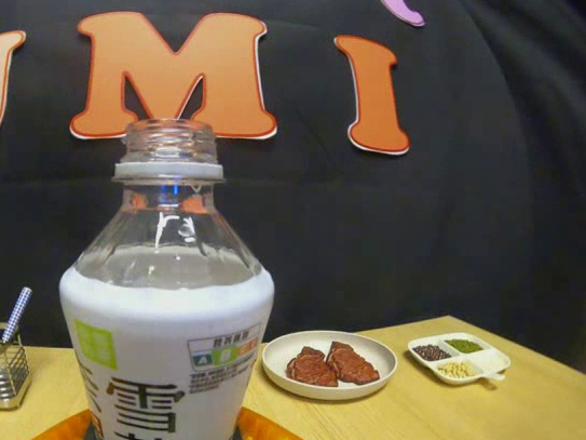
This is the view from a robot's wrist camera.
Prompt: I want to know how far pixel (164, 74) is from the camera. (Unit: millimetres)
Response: About 504 millimetres

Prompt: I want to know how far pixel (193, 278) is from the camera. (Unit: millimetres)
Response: About 75 millimetres

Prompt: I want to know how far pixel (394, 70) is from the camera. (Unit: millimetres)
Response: About 698 millimetres

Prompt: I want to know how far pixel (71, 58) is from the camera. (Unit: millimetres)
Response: About 454 millimetres

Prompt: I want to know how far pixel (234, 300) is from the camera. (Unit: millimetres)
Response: About 76 millimetres

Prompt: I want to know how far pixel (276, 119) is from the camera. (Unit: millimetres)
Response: About 580 millimetres

